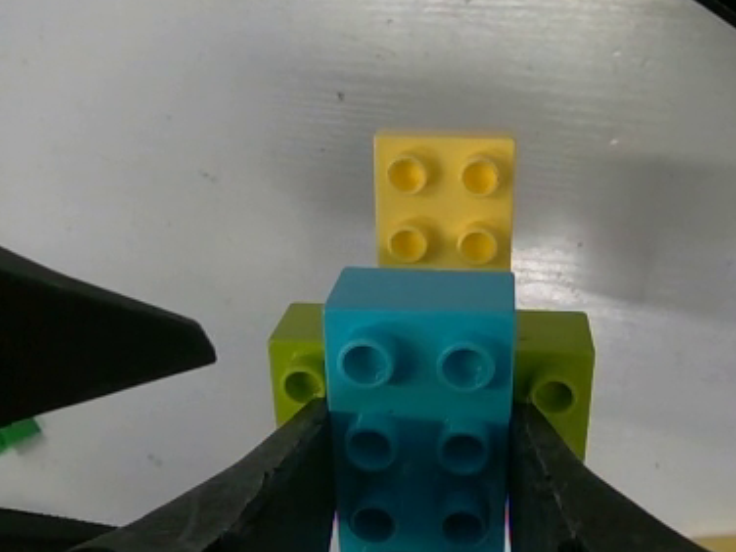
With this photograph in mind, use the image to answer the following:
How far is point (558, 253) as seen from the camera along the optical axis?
0.913 ft

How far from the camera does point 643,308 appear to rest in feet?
0.877

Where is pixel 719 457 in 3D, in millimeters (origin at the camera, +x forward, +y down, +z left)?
(266, 66, -129)

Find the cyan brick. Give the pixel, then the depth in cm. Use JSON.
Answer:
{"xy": [419, 447], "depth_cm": 13.8}

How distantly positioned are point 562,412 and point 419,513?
3.4 cm

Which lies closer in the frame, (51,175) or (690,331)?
(690,331)

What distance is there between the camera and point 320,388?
15.3cm

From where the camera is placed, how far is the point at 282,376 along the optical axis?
15.0 cm

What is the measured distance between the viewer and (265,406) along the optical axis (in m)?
0.366

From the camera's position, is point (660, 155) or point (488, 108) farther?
point (488, 108)

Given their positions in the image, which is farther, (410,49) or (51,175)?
(51,175)

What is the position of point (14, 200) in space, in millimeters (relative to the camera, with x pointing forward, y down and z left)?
(412, -38, 178)

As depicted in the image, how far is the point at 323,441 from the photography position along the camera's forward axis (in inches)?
5.13

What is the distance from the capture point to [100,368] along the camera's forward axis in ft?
0.685

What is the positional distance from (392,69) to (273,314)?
0.121 meters

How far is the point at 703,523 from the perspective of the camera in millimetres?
275

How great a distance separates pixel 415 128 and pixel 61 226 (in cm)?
20.2

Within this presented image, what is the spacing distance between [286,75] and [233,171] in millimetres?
49
